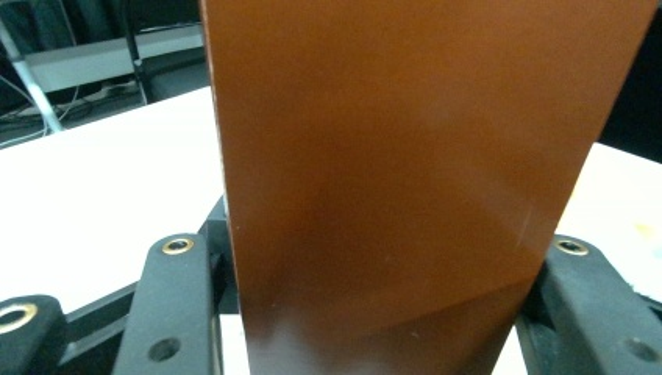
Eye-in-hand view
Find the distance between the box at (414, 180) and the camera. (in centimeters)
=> 5.6 centimeters.
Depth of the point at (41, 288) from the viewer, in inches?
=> 9.0 inches.
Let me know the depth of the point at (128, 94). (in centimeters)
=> 181.4 centimeters.
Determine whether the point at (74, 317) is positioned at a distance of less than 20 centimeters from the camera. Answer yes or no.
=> Yes.
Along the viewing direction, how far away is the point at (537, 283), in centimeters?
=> 7.1 centimeters.
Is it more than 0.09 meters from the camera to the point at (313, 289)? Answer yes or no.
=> No.
